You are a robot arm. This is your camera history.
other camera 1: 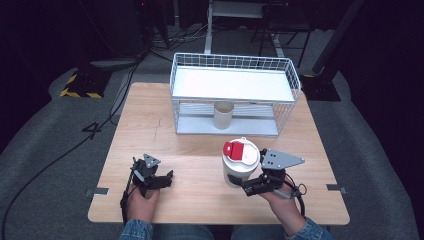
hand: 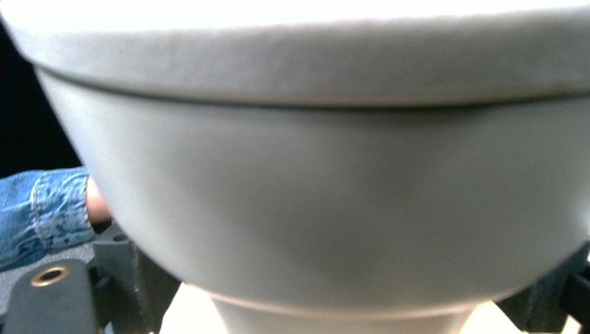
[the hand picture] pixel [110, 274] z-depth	78 millimetres
